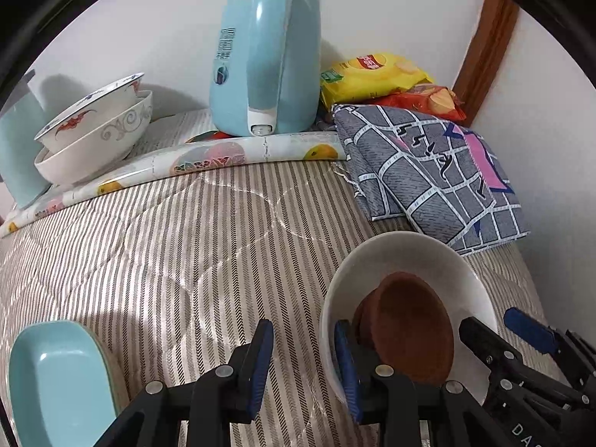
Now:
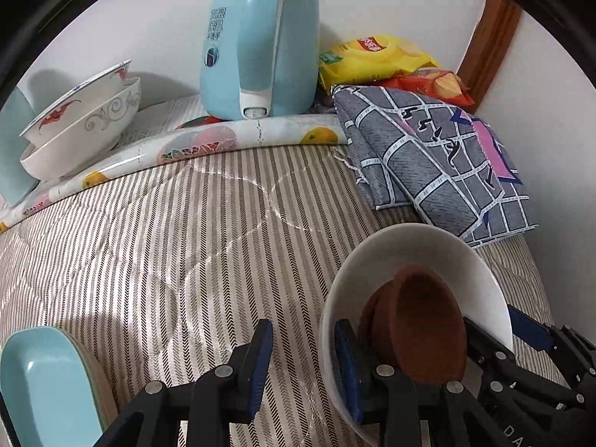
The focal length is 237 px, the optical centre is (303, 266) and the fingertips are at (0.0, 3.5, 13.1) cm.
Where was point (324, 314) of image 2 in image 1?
[323, 315]
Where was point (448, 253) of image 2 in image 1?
[436, 259]
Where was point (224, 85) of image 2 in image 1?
[233, 102]
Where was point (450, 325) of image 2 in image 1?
[438, 327]
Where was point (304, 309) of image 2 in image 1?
[306, 308]
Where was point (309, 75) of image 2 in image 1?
[312, 93]
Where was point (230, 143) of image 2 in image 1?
[239, 158]
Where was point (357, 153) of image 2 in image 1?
[355, 169]
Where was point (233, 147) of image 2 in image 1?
[241, 162]
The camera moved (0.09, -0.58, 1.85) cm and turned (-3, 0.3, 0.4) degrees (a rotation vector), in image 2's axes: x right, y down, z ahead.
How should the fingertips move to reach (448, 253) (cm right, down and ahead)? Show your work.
Same point in image 1: (436, 259)
Lens distortion: too large to triangulate
Depth ~ 12.4 cm
Right of the camera ~ 8.8 cm
Down from the camera ~ -0.8 cm
From the fingertips = (right, down, depth) - fingertips = (8.8, -0.8, 12.4) - (0.0, 3.5, 13.1) = (8.8, -4.3, -0.7) cm
Between the fingers? no
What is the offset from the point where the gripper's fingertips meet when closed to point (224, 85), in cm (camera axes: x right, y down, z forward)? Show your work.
Same point in image 1: (233, 102)
Lens distortion: too large to triangulate
Depth ~ 18.0 cm
Right of the camera ~ -8.1 cm
Down from the camera ~ -18.6 cm
From the fingertips = (right, down, depth) - fingertips = (-8.1, -18.6, 18.0) - (0.0, 3.5, 13.1) = (-8.1, -22.1, 4.9) cm
Between the fingers? no
